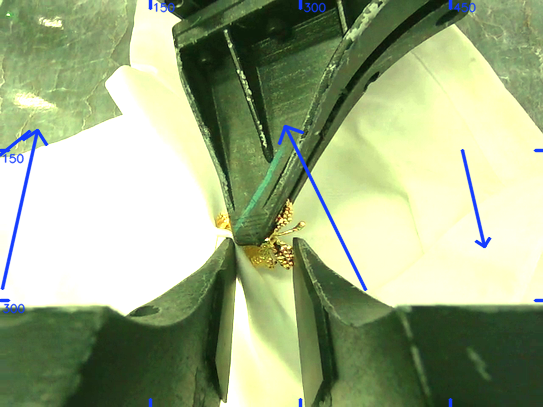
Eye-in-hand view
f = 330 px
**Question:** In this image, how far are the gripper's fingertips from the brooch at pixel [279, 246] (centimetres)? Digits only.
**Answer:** 1.4

